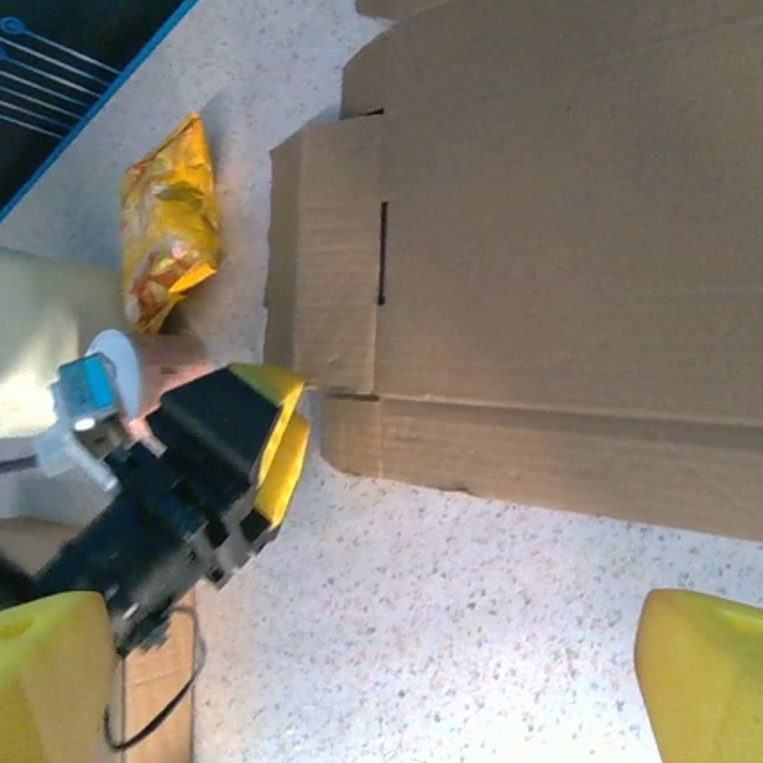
| in-plane offset from the gripper axis to the box located at column 647, row 199 | 12.3 cm to the right, 0.3 cm up |
| axial distance tip to the box located at column 647, row 199 | 24.0 cm |
